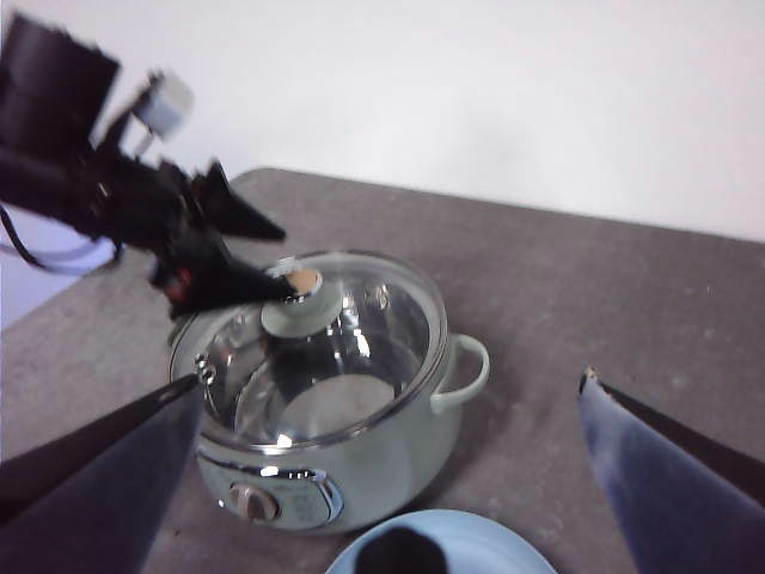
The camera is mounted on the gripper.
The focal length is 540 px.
Which way is the blue plate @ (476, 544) from the hand, and how far along each of the hand's axes, in cm? A rough figure will do.
7 centimeters right; 27 centimeters down; 21 centimeters forward
How should I move, left or right, to get my gripper in line with the lid @ (306, 370)?
left
How far in front of the tool tip does the lid @ (306, 370) sit along the gripper's pointing direction, ignoring sideways offset, in cm? A rough figure will do.
38 centimeters
